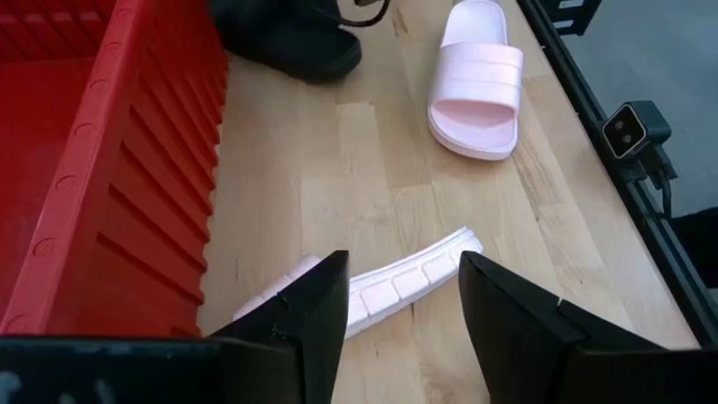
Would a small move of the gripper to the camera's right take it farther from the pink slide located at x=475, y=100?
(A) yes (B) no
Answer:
(B)
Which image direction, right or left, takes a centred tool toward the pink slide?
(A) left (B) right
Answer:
(B)
